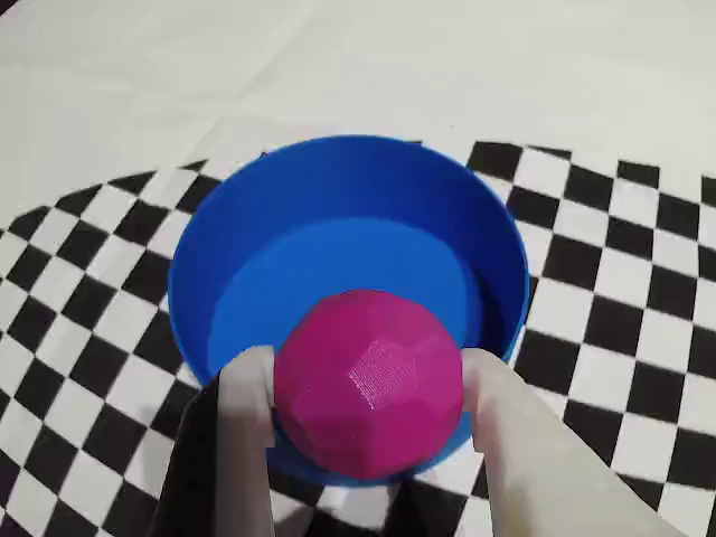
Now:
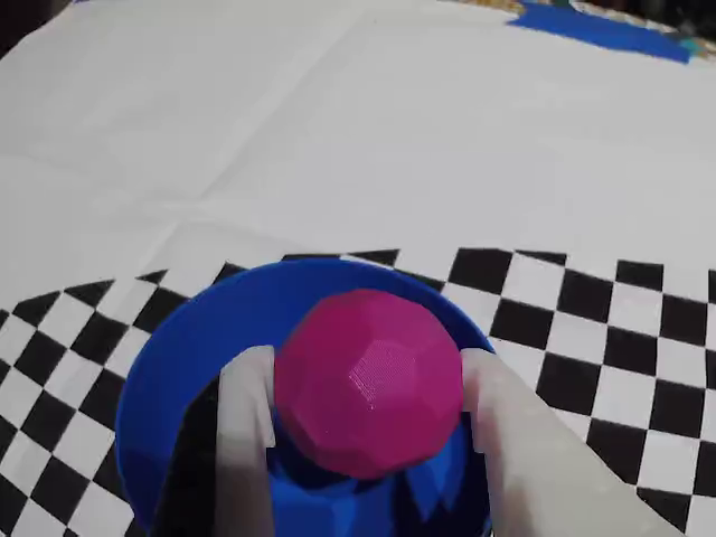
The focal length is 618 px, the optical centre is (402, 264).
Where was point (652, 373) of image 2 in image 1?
[649, 257]
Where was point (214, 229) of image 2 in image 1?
[251, 123]
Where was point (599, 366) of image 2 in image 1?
[600, 248]
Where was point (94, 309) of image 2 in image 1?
[137, 197]
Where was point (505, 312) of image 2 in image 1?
[516, 197]
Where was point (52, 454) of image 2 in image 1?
[92, 333]
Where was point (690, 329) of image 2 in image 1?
[684, 225]
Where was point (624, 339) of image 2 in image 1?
[624, 228]
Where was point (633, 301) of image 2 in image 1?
[632, 196]
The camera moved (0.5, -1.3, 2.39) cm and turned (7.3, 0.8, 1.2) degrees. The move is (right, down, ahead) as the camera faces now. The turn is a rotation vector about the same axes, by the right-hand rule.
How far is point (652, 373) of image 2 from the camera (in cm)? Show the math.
Same point in image 1: (649, 257)
Lens distortion: too large to triangulate
Depth by eye ~ 18.9 cm
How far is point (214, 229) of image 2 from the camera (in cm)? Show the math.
Same point in image 1: (251, 123)
Lens distortion: too large to triangulate
Depth by eye ~ 23.7 cm
